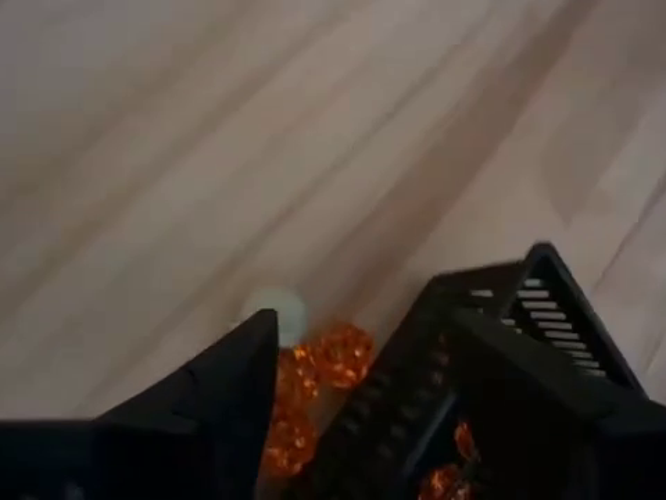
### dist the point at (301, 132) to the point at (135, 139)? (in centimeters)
~5.5 cm

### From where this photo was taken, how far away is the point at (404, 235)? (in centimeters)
~18.6 cm

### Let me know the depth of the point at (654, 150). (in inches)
~11.1 in

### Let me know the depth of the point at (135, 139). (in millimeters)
~133 mm

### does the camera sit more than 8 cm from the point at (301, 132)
yep

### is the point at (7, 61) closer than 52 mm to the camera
nope

